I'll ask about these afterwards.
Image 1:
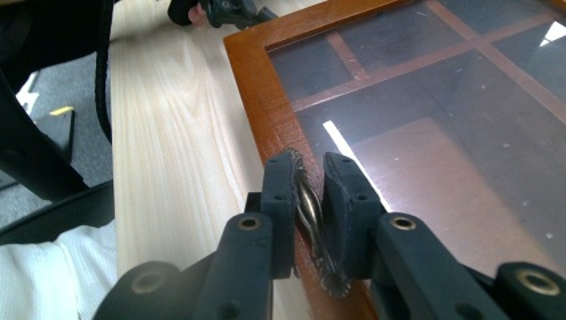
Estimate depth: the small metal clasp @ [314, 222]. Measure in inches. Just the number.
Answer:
3.7
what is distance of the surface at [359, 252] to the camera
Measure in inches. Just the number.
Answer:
3.1
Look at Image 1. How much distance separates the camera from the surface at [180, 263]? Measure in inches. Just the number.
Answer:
6.8
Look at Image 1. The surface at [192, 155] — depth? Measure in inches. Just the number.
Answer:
8.4
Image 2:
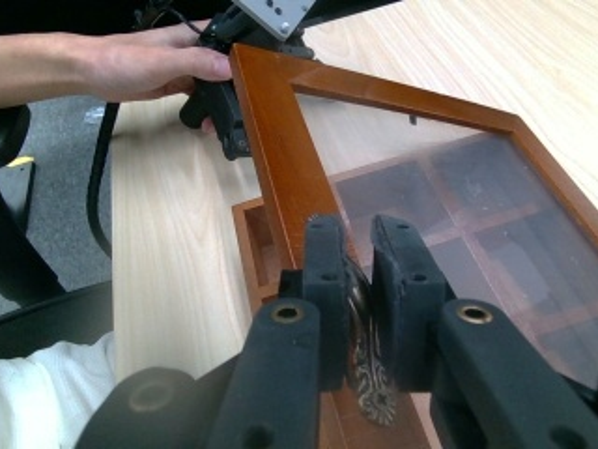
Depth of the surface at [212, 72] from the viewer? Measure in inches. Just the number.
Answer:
11.0
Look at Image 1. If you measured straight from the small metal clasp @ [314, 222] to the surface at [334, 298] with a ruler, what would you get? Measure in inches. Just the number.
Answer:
0.9
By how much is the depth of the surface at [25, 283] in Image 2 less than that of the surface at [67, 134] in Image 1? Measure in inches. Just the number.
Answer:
26.5
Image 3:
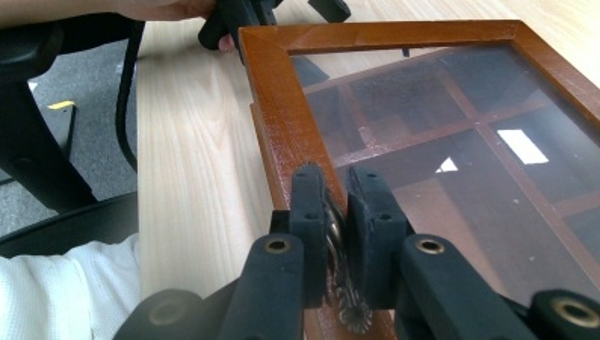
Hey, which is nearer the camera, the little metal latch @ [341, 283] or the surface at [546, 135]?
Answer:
little metal latch @ [341, 283]
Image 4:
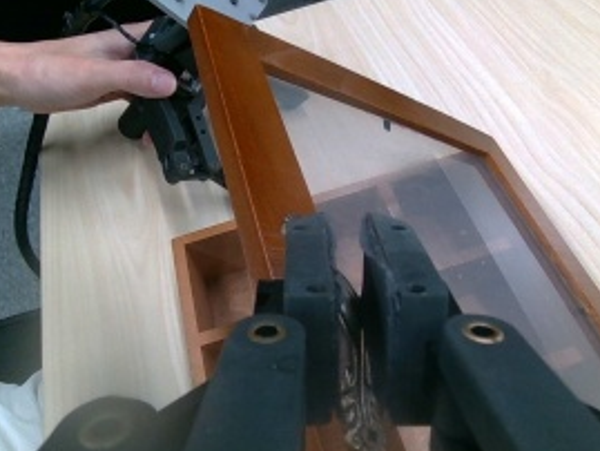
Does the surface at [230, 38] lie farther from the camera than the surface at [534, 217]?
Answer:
no
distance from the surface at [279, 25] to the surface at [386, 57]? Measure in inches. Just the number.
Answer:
4.5
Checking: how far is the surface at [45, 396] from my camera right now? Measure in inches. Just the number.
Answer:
11.6
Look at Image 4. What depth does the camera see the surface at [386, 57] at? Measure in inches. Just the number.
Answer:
16.8
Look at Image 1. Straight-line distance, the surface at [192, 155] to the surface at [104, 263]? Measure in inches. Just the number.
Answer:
5.5
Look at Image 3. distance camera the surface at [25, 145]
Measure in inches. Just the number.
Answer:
14.2
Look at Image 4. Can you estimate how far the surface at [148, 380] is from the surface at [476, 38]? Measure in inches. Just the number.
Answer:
15.0
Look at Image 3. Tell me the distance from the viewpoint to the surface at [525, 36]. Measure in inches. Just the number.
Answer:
9.7
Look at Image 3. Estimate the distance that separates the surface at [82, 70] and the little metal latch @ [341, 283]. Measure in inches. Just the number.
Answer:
66.1
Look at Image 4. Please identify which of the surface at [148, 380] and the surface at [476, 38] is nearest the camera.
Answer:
surface at [148, 380]
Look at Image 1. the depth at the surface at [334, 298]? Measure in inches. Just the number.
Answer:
3.3
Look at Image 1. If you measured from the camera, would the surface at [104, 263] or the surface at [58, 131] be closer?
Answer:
surface at [104, 263]
